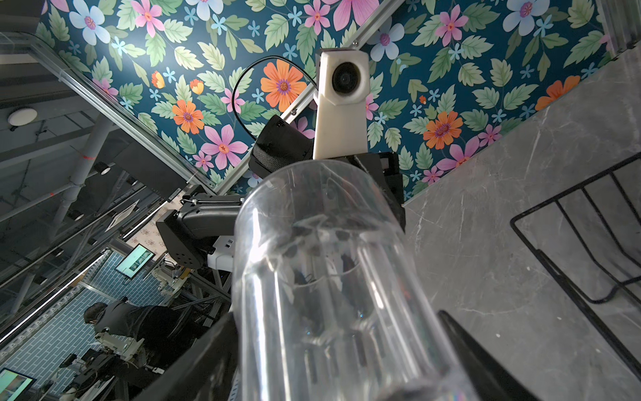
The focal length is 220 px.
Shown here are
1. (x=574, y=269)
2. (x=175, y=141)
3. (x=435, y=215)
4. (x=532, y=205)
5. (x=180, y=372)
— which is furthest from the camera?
(x=175, y=141)

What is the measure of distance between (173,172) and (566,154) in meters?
1.062

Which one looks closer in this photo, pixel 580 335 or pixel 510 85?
pixel 580 335

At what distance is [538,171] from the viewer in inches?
16.77

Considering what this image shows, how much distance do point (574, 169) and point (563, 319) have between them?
9.67 inches

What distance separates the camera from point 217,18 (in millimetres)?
530

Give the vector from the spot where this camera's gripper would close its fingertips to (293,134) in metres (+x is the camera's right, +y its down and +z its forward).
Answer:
(-0.047, -0.114, 0.166)

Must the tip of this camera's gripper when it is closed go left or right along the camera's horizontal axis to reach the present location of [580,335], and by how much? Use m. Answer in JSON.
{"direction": "right", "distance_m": 0.285}

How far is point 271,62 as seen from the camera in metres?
0.566

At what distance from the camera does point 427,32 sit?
0.518 metres

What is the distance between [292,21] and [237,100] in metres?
0.235

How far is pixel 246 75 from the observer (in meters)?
0.584

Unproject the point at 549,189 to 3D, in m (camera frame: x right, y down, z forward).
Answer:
(0.370, -0.006, 0.390)

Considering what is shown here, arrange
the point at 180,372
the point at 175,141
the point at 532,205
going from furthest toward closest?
the point at 175,141, the point at 532,205, the point at 180,372

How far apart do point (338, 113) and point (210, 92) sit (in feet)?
1.903

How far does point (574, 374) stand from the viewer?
0.806 feet

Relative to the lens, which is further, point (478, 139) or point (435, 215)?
point (478, 139)

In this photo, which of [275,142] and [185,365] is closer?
[185,365]

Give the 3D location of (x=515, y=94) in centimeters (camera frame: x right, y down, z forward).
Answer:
(45.7, -23.5, 57.1)

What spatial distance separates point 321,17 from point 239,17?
193mm

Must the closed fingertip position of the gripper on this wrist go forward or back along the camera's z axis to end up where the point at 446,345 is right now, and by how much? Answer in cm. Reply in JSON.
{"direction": "back", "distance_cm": 2.5}

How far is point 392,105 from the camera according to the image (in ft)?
1.969

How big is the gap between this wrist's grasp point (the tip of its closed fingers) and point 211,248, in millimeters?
388

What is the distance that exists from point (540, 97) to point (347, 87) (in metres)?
0.663

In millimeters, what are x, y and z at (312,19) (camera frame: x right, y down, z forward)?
(-55, -378, 520)

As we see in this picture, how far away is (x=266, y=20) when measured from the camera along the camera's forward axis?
52.7cm

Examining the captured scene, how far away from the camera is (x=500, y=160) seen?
50.8cm
